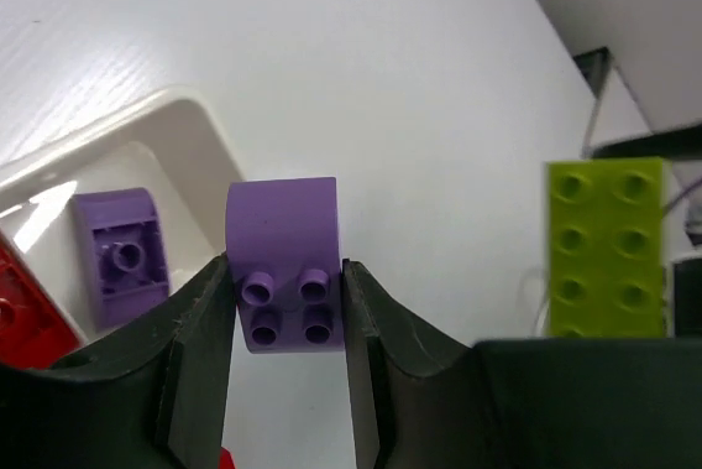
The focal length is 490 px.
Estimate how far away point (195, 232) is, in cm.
25.7
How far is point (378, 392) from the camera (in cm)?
7.4
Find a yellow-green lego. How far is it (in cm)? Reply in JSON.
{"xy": [604, 202], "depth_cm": 14.1}
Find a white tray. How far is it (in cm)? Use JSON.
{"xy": [162, 144], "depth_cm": 23.7}
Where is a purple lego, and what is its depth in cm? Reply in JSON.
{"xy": [283, 228], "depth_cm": 13.4}
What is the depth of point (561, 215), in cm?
14.8
